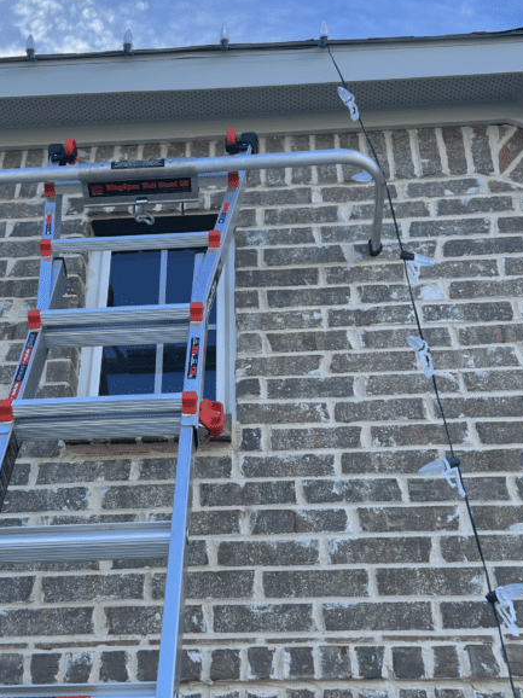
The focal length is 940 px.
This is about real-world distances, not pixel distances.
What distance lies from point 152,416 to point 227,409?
0.97 m

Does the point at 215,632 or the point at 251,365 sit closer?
the point at 215,632

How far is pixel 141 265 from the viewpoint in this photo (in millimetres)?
4392

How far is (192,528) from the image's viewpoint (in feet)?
11.1

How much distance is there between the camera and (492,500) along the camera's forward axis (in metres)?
3.45

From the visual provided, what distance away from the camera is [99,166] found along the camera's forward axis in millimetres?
3610

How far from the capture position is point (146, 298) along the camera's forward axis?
4273mm

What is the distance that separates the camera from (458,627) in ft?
10.4

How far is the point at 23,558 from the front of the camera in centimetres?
236

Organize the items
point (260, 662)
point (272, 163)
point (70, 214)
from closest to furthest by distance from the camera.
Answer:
point (260, 662)
point (272, 163)
point (70, 214)

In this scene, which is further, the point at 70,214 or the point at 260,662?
the point at 70,214

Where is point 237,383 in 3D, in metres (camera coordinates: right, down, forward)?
(-0.10, 0.14, 3.77)

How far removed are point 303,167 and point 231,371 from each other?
3.43 ft

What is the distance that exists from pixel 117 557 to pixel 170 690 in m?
0.46

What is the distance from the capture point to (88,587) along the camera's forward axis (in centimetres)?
329

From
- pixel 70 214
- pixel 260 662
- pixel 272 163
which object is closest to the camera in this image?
pixel 260 662

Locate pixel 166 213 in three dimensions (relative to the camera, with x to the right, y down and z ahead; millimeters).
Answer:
(-433, -614, 4276)

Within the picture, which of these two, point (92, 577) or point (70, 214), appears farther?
point (70, 214)

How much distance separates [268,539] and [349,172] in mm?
1777

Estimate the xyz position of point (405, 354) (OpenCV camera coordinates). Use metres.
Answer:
(0.57, 0.02, 3.82)

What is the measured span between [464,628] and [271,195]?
2060 mm

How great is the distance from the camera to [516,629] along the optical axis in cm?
307

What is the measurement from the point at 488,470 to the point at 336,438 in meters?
0.57
